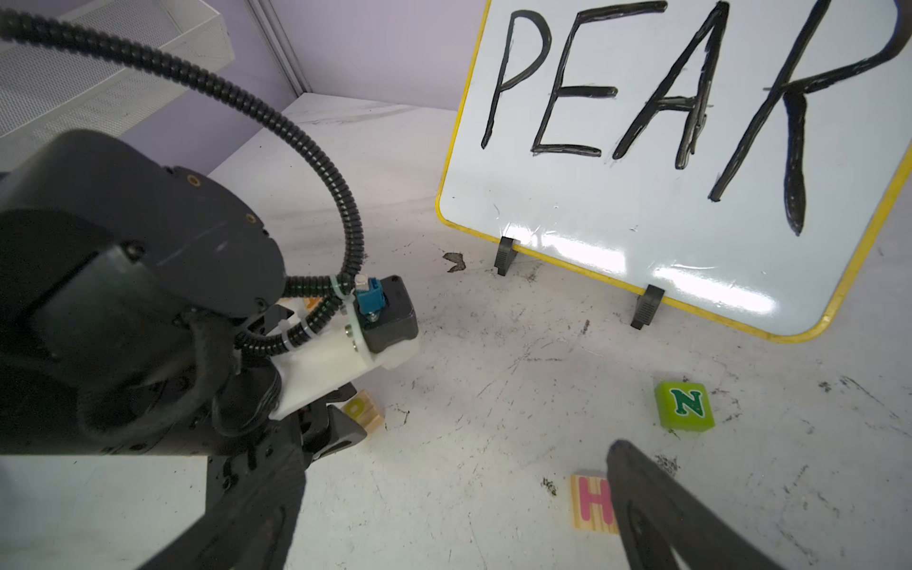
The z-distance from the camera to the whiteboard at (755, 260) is 0.246 meters.
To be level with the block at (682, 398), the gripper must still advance 0.118 meters.
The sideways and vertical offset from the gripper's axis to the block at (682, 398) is 0.174 meters to the right and 0.095 meters down.
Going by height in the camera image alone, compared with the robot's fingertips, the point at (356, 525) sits lower.
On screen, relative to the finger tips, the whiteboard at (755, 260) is higher.
